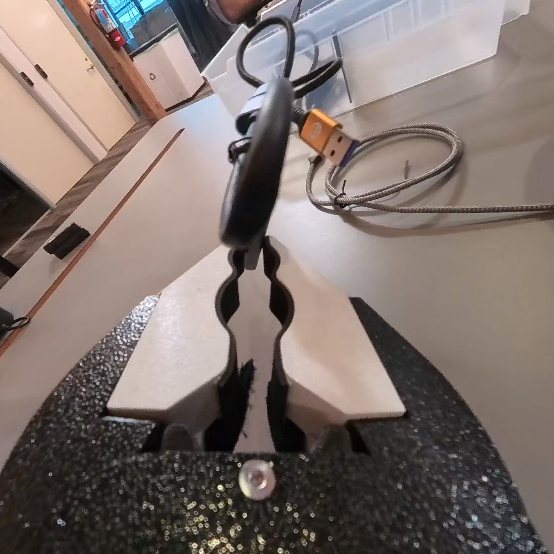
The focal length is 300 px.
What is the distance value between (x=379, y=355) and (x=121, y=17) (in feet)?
21.305

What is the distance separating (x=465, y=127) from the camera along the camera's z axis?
0.823 feet

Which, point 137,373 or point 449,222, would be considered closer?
point 137,373

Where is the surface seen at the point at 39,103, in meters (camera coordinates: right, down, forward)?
(-2.925, -2.137, 3.410)

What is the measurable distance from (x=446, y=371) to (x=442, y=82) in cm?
29.9

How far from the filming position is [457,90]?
0.289m

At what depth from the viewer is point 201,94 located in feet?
13.087

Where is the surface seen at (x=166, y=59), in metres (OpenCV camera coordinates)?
(-1.441, -2.800, 3.692)

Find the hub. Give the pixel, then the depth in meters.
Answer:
(254, 177), 0.087 meters

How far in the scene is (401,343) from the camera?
3.28 inches

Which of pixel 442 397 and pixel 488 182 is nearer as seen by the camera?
pixel 442 397

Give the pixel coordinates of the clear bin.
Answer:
(440, 9)

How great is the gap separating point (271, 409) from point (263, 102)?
0.472 ft

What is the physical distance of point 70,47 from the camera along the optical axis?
3.757m

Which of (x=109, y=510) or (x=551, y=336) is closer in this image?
(x=109, y=510)

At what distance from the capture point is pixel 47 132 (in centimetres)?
346.6

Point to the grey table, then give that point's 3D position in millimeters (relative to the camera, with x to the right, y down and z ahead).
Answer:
(479, 298), at (100, 10, 161)

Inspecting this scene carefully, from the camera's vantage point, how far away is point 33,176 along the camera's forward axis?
329.7 centimetres

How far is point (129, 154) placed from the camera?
2.151ft

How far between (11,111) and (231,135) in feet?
14.129
